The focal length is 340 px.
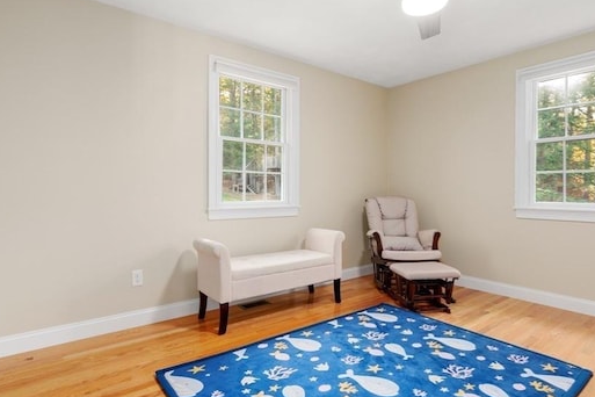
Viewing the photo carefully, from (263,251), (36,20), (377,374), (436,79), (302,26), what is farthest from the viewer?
(436,79)

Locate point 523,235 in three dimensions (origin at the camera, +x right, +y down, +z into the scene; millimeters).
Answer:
(2394, 387, 3534)

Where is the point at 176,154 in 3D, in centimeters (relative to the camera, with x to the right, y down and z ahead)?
(-108, -39, 305)

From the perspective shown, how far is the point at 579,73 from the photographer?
3236 millimetres

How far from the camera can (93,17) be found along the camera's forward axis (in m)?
2.65

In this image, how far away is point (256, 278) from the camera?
2.82m

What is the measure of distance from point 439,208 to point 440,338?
2.12 meters

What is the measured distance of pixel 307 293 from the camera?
3.77 meters

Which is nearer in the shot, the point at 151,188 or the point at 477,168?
the point at 151,188

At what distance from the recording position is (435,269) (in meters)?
3.20

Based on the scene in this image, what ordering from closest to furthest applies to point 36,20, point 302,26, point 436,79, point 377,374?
1. point 377,374
2. point 36,20
3. point 302,26
4. point 436,79

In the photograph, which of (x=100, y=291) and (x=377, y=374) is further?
(x=100, y=291)

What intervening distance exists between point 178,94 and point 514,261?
12.5ft

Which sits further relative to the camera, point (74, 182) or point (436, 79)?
point (436, 79)

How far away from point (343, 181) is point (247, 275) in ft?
6.81

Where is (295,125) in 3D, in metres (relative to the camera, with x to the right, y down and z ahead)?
(-0.02, -0.82, 3.85)

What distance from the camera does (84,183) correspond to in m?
2.61

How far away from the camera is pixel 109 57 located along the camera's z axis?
272 cm

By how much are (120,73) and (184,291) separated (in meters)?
1.94

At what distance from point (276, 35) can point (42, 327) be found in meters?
3.07

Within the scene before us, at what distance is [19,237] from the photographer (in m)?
2.38

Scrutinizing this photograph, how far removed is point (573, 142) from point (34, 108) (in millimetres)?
4662

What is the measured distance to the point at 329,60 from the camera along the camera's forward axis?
386 centimetres
